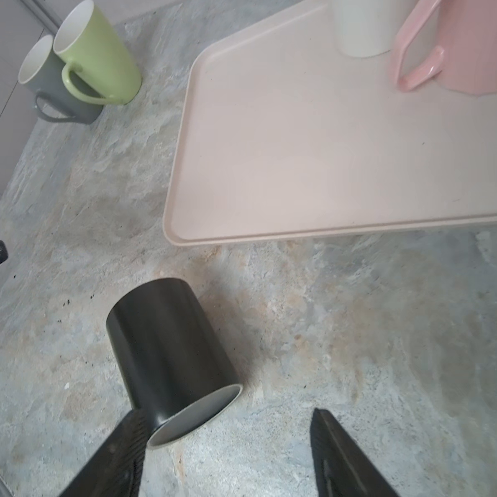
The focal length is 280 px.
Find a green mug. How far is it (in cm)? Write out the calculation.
Location: (91, 49)
Opposite edges: (62, 80), (121, 41)
Apparent span = √((121 − 62)² + (80 − 41)²) = 71 px
Real span ≈ 10.5 cm
Depth = focal length × real span / apparent span = 280 × 10.5 / 71 = 41.4 cm
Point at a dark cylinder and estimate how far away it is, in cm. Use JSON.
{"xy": [180, 377], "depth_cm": 20.4}
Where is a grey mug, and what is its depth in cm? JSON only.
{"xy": [41, 69], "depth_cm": 41.8}
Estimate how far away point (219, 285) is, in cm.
29.0
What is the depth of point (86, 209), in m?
0.450
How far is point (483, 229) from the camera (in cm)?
20.2
